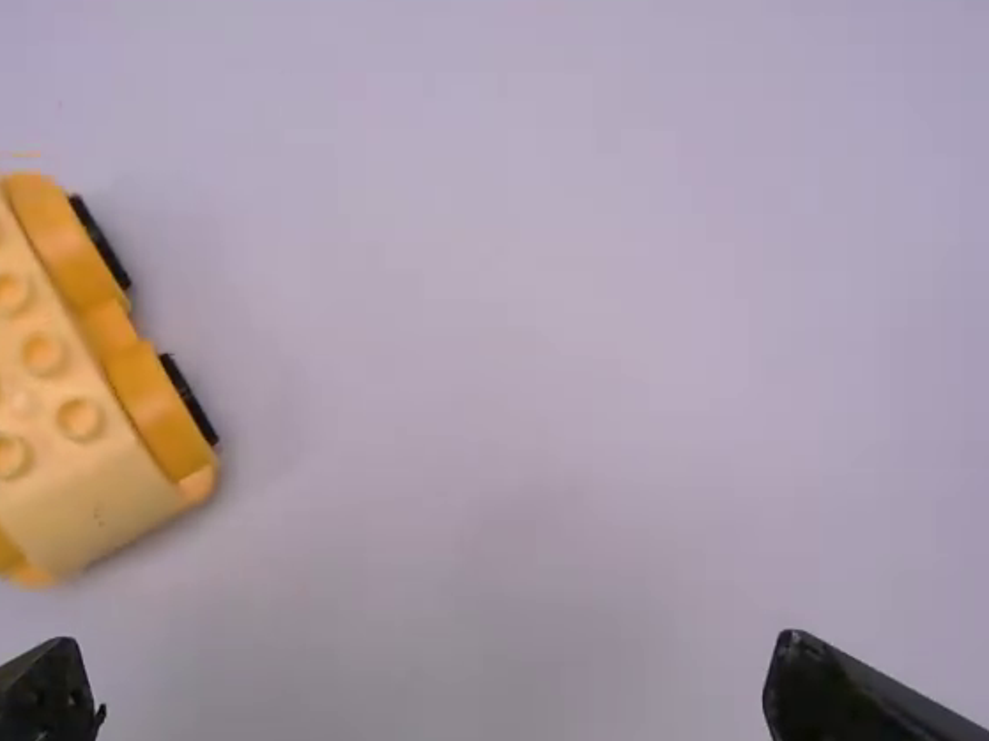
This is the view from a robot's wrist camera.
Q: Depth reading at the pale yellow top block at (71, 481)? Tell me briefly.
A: Estimated at 5.7 inches.
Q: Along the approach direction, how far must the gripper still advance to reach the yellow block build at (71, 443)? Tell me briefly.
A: Close to 2.3 inches.
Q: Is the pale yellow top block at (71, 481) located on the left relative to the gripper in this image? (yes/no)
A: yes
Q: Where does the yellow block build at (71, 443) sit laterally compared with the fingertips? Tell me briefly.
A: Probably 3.0 inches to the left.
